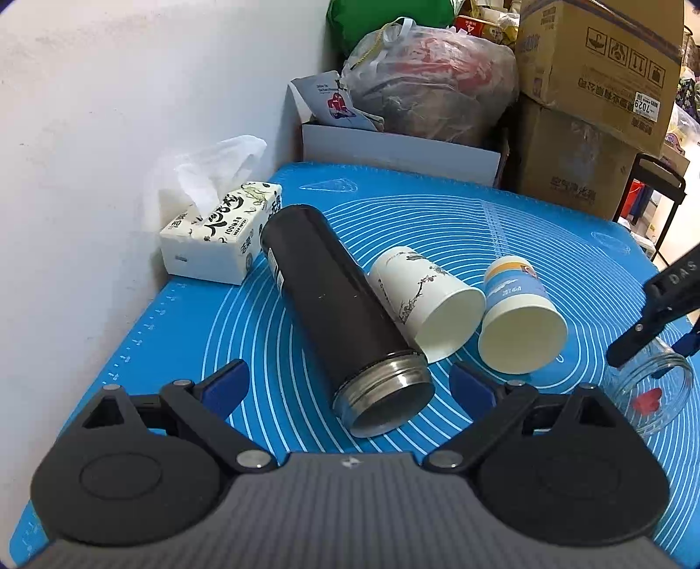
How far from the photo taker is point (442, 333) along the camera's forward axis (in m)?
0.232

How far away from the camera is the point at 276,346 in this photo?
0.253 m

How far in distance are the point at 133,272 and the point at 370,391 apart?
0.833ft

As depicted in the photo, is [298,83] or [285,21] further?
[298,83]

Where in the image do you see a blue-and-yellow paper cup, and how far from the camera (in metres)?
(519, 315), 0.207 metres

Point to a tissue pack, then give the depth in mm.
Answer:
(219, 232), 279 mm

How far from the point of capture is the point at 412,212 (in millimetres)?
436

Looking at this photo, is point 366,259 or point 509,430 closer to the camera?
point 509,430

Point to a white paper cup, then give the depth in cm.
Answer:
(425, 298), 21.6 cm

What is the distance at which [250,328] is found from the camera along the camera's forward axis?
10.44 inches

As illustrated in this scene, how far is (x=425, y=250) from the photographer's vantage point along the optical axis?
36.8cm

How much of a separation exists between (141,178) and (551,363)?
0.413 m

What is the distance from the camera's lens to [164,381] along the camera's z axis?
21.6 cm

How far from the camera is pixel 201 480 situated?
0.049 m

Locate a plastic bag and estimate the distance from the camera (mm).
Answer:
(429, 83), 513 mm

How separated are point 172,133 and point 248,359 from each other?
0.241 meters

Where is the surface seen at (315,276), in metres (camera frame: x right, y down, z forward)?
(-0.025, -0.006, 0.227)

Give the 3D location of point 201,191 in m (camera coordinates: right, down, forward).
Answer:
(-0.148, -0.091, 0.289)

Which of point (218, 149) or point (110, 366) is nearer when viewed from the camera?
point (110, 366)

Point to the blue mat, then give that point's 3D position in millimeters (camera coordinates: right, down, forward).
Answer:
(547, 245), at (277, -55, 400)

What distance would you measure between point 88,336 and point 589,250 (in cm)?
63.0

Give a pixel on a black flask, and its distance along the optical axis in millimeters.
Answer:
[333, 307], 205 millimeters

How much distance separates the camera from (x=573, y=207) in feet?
1.835
